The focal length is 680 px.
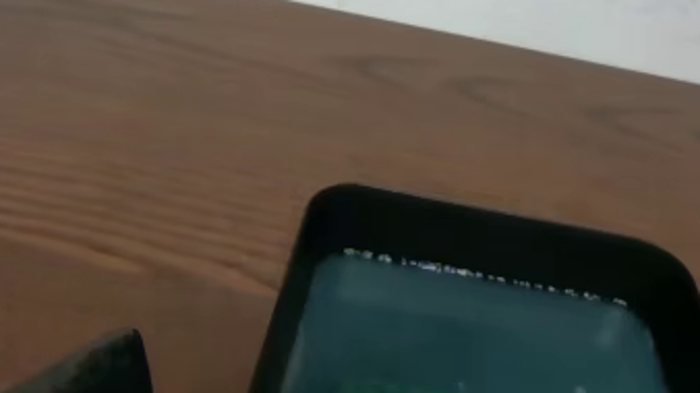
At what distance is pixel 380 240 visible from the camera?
332 millimetres

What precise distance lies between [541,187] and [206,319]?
0.728 feet

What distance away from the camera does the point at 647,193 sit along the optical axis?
428mm

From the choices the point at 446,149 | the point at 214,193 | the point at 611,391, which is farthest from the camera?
the point at 446,149

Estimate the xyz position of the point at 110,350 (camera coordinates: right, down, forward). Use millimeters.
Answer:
(-30, 19, 91)

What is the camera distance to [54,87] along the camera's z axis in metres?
0.42

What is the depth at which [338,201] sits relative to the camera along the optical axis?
12.55 inches

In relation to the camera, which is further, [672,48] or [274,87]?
[672,48]

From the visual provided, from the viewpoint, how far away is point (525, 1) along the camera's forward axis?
22.26 inches

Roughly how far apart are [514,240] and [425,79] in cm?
21.4

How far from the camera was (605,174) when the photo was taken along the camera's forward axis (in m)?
0.44

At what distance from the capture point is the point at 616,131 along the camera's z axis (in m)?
0.49

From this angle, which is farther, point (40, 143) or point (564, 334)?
point (40, 143)

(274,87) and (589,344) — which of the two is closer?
(589,344)

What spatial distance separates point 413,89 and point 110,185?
223mm

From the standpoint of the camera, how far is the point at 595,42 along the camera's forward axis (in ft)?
1.91

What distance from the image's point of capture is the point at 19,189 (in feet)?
1.15

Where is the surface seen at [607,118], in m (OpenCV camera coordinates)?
(0.201, -0.060, 0.502)

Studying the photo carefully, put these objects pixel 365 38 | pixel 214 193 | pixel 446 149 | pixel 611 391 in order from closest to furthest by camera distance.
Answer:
pixel 611 391 → pixel 214 193 → pixel 446 149 → pixel 365 38

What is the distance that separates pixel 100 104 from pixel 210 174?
92 mm

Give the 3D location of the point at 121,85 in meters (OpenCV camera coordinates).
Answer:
(-0.142, -0.071, 0.434)

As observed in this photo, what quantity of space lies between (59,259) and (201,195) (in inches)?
3.00
